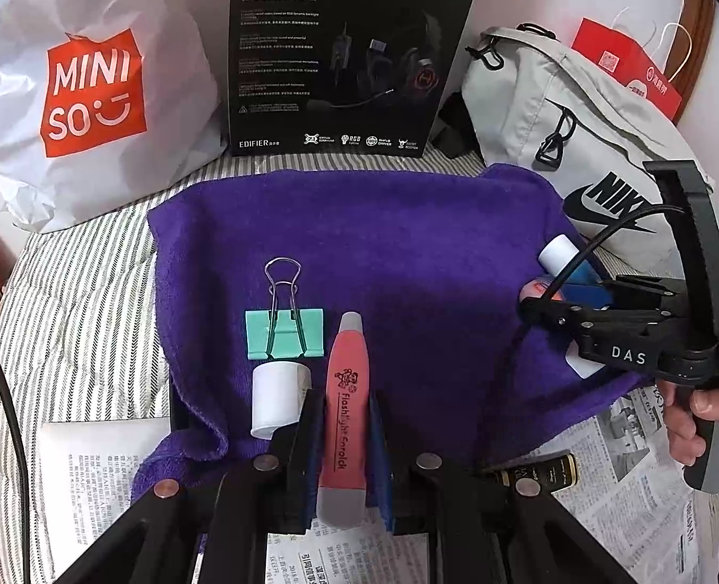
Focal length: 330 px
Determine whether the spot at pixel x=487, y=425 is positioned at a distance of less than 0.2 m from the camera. Yes.
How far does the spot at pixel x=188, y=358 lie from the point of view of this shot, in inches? About 5.3 in from the camera.
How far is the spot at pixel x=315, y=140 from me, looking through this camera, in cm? The depth is 30.4 cm.
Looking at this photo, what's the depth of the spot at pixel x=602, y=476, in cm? Around 15.6 cm.
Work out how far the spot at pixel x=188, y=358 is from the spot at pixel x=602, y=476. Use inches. It's about 10.8 in.
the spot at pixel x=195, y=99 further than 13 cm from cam Yes.
